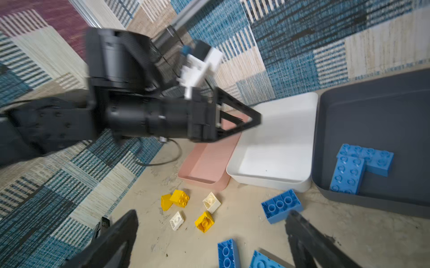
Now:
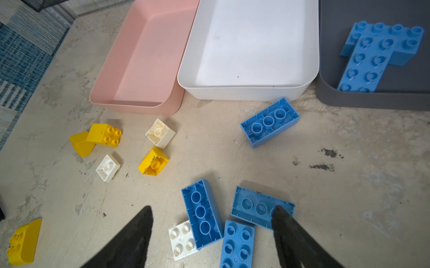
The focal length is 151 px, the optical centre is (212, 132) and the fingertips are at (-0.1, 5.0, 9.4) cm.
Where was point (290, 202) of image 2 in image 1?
out of view
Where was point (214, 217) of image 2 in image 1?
out of view
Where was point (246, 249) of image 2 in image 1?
out of view
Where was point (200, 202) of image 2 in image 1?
[228, 255]
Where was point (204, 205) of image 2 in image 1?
[230, 258]
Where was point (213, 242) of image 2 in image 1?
out of view
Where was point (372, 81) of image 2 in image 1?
[353, 186]
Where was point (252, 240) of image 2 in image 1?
out of view
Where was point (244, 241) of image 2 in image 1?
out of view
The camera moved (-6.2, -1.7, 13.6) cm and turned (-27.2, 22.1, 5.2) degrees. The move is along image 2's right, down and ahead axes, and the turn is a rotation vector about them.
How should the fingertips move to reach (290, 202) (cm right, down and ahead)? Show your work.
Same point in image 1: out of view, so can't triangulate
Estimated depth ≈ 16.1 cm
Right of the camera ≈ 8.2 cm
Down from the camera ≈ 7.0 cm
Offset = (right, down, depth) - fingertips = (8.2, 7.0, 16.1) - (-0.1, 5.0, 9.4) = (8.3, 2.0, 6.7) cm
Would closing now pinch that exact spot? no
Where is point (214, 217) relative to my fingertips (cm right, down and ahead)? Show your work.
Same point in image 1: out of view, so can't triangulate
Estimated depth ≈ 17.0 cm
Right of the camera ≈ 0.2 cm
Down from the camera ≈ 9.0 cm
Offset = (right, down, depth) - fingertips = (0.2, 9.0, 17.0) - (-0.1, 5.0, 9.4) = (0.3, 4.0, 7.6) cm
Would closing now pinch that exact spot? no
